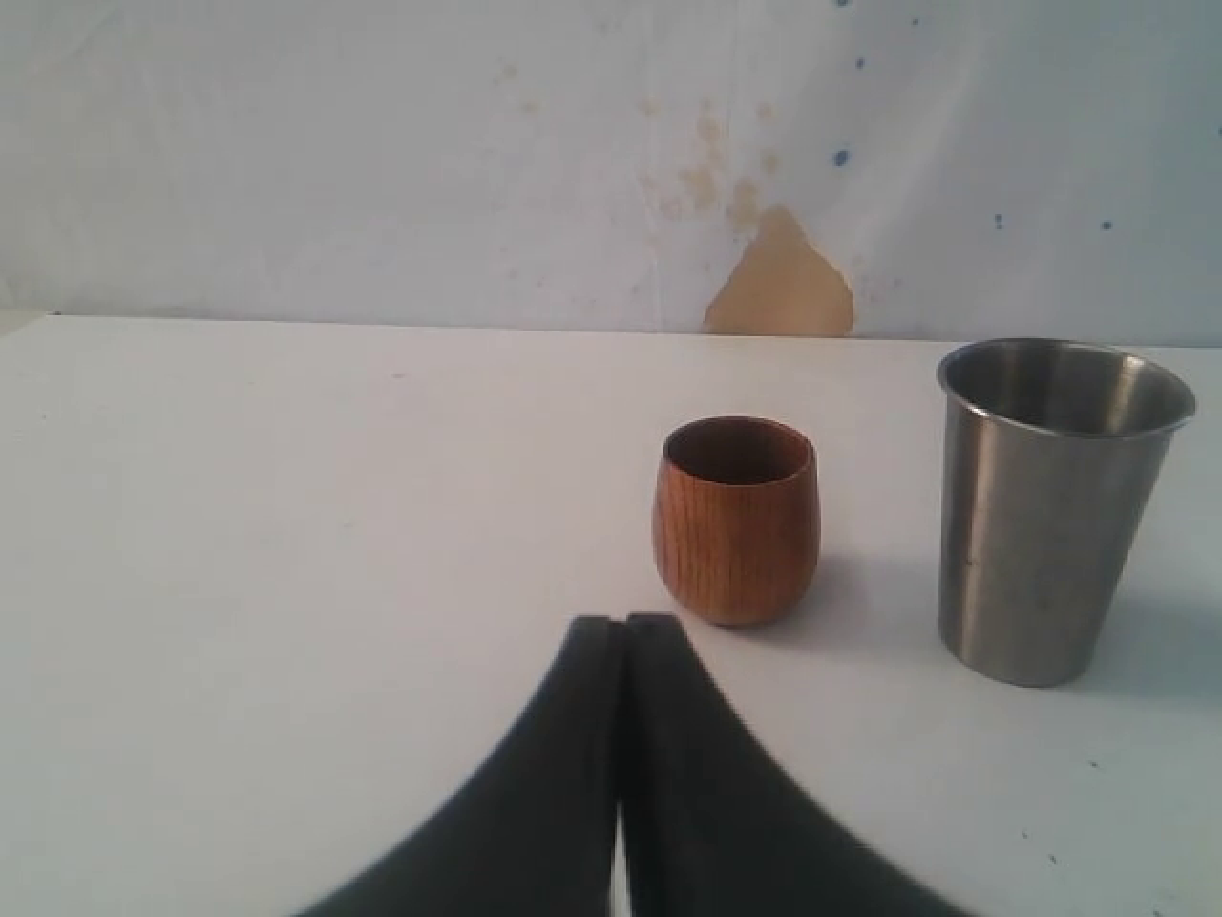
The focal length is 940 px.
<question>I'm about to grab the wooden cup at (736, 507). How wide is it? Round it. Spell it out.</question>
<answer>Three inches</answer>
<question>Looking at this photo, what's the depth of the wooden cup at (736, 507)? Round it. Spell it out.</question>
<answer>Fifteen inches</answer>
